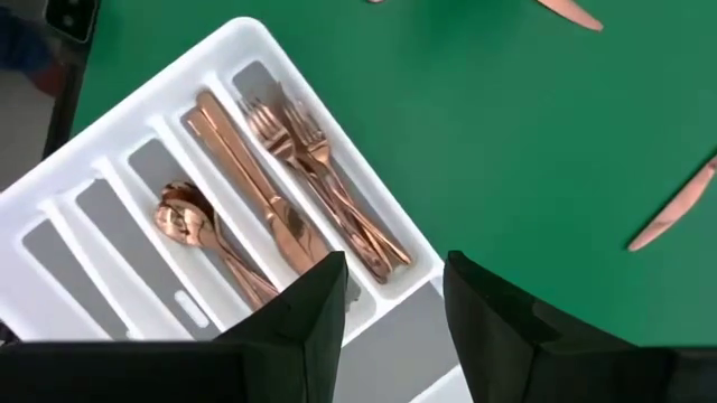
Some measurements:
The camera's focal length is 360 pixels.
<question>To increase the gap between the spoons at x=192, y=225 and the forks at x=319, y=168 by moving only the spoons at x=192, y=225, do I sweep it right or left in the image?</question>
<answer>left</answer>
<question>In a mirrored copy of this image, which would be further left, the forks at x=319, y=168 or the spoons at x=192, y=225?</question>
<answer>the forks</answer>
